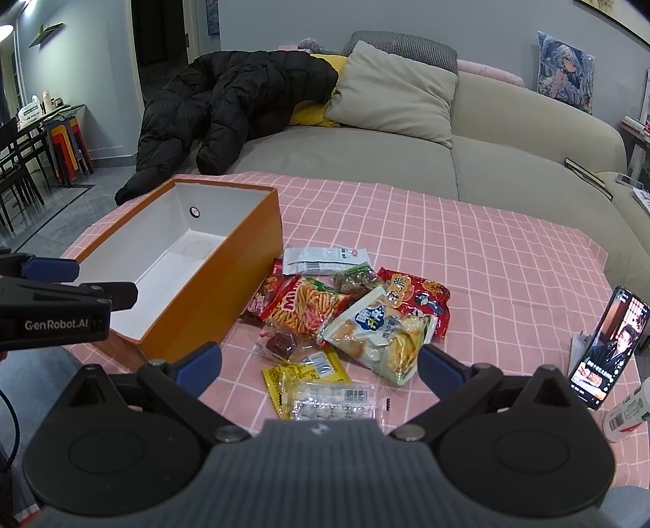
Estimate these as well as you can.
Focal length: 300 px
Give the depth of the point at (303, 146) relative to the camera. Tell me briefly. The point at (303, 146) appears at a camera distance of 858 mm.
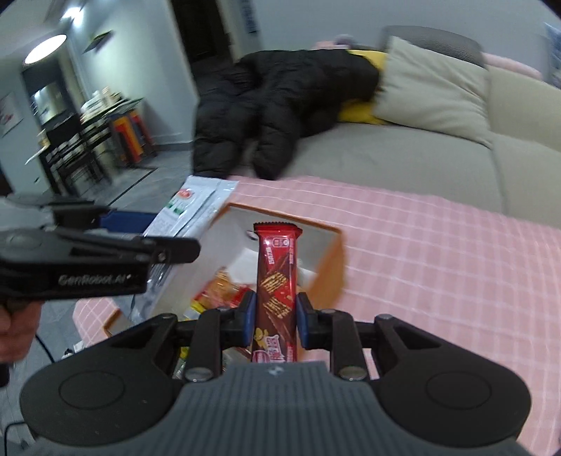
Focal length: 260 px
Give the depth of the point at (55, 265) relative to the camera. Tell me briefly. The point at (55, 265) appears at a camera distance of 83 mm.
